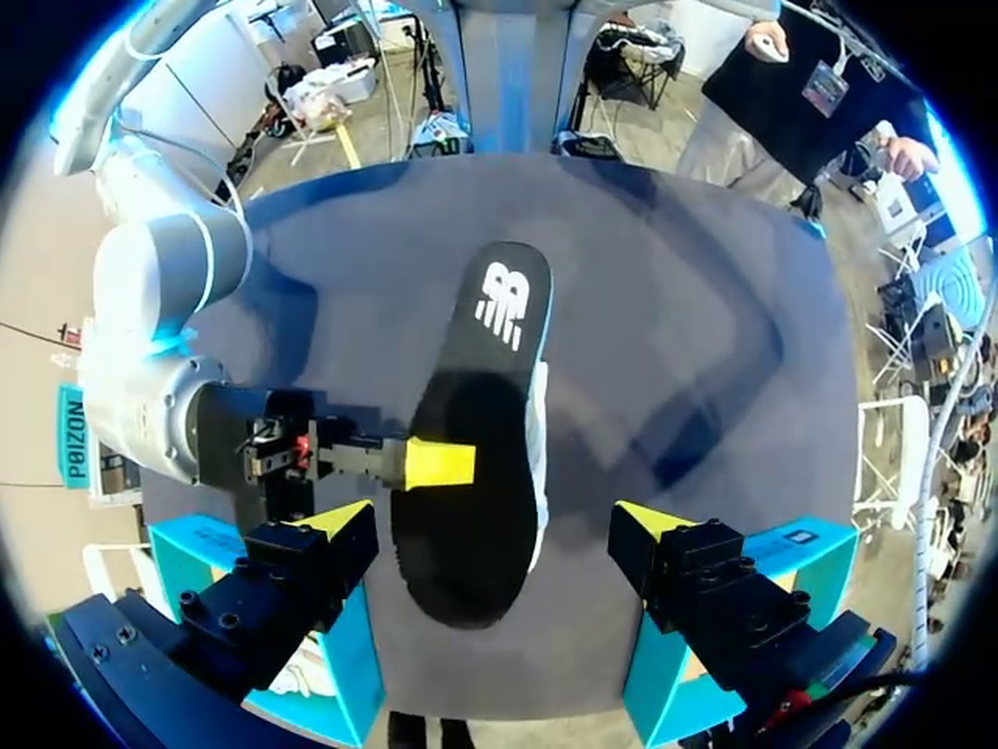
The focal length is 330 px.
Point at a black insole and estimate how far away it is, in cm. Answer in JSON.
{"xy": [465, 539], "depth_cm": 17.7}
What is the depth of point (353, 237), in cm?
45.2
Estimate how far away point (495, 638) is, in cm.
36.5
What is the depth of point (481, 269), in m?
0.208
